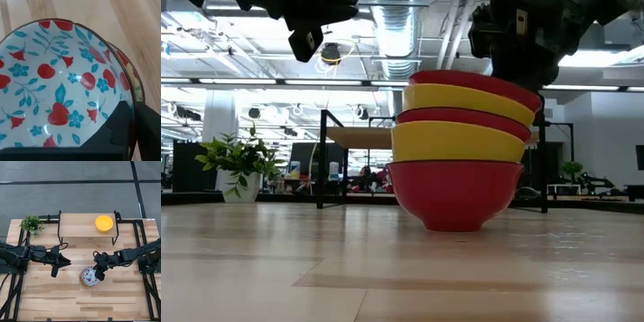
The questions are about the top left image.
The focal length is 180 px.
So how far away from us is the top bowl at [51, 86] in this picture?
165 mm
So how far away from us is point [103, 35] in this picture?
258 mm
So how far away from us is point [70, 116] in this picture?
164 mm
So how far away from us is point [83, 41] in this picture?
126 mm
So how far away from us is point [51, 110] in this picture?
168 mm
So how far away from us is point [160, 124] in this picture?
70 mm
